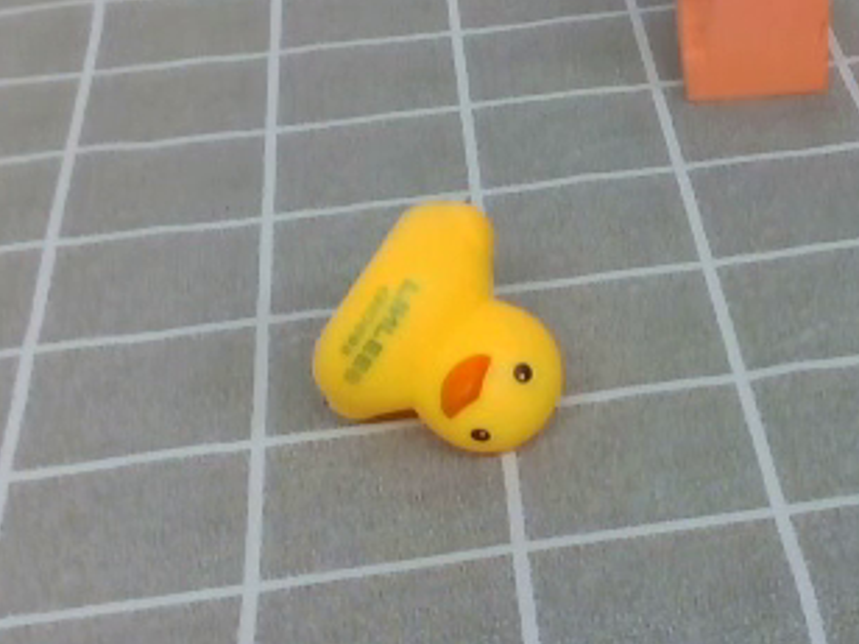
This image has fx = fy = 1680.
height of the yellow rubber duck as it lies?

I'd say 4.0 cm.

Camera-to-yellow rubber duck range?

Estimated at 31.4 cm.

